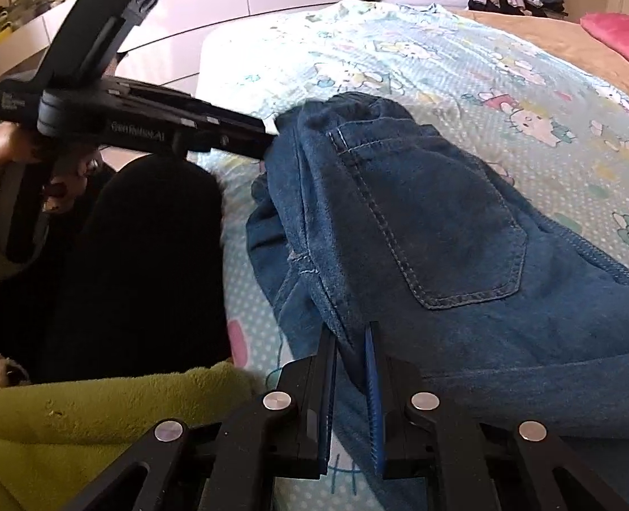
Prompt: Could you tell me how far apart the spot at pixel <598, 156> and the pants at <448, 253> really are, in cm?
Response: Best guess: 28.0 cm.

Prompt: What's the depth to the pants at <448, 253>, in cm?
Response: It's 16.0 cm away.

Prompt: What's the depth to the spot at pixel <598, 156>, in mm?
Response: I'd say 268 mm.

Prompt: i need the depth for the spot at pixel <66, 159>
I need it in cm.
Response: It's about 16.3 cm away.

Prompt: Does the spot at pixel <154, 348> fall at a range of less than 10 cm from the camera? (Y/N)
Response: N

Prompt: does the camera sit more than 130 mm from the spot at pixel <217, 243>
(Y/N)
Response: Y

